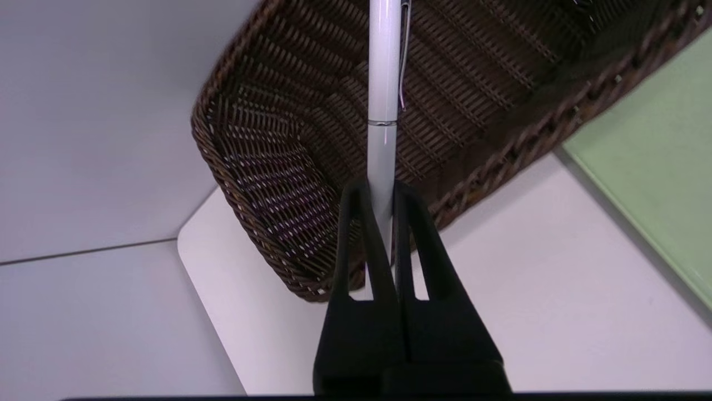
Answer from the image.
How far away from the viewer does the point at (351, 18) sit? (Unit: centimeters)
28.7 cm
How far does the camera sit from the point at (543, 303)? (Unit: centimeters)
27.2 cm
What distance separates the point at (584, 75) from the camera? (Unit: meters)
0.191 m
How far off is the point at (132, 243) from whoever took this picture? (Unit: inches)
17.3 in
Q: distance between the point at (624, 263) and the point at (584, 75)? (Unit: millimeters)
140 mm
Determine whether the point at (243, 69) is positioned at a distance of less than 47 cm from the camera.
Yes
